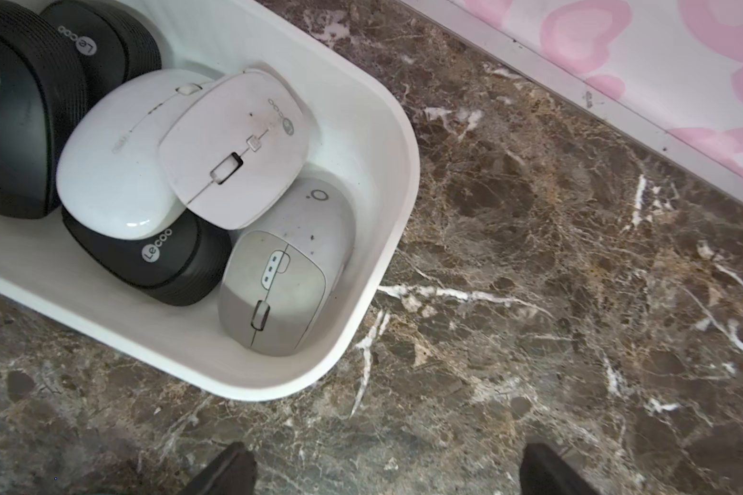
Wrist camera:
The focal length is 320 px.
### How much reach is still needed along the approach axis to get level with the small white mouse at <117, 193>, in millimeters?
97 millimeters

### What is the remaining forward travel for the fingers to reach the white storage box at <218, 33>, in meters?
0.162 meters

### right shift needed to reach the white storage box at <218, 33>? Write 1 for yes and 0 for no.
0

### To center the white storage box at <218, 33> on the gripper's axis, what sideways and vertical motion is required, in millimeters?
97 millimeters to the left, 122 millimeters up

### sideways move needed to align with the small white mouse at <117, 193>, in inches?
5.3 inches to the left

